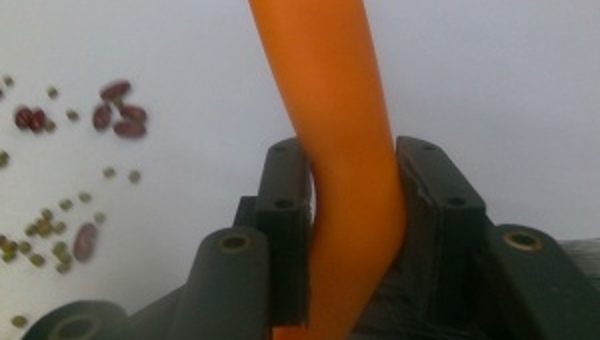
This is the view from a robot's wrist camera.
closest between the brush handle at (329, 77) and the spot at (189, 39) = brush handle at (329, 77)
sensor-to-spot at (149, 135) distance (centimeters) = 21
sensor-to-spot at (539, 81) distance (centimeters) = 21
measured distance the brush handle at (329, 77) to the spot at (539, 81) (centimeters) = 18
the spot at (349, 281) range from camera (centimeters) = 9
depth reading for the spot at (195, 131) (centimeters) = 21
farther from lens, the spot at (53, 37) or the spot at (485, 127) = spot at (53, 37)
